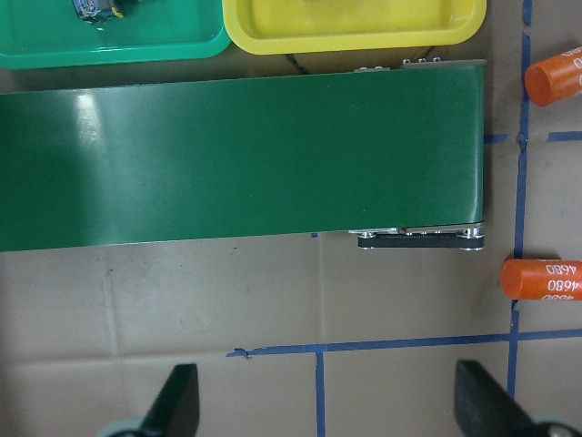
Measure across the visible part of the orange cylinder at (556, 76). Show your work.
Real size: about 4.4 cm
Opposite edges: (550, 59), (565, 98)
Size in the image = sqrt((565 - 550)^2 + (98 - 59)^2) = 42 px
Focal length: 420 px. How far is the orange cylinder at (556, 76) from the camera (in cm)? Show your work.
Depth = focal length * real size / size in the image = 420 * 4.4 / 42 = 44.0 cm
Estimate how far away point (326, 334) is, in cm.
51.0
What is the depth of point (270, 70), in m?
0.454
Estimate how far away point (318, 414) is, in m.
0.528
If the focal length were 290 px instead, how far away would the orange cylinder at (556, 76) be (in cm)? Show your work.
Depth = focal length * real size / size in the image = 290 * 4.4 / 42 = 30.4 cm
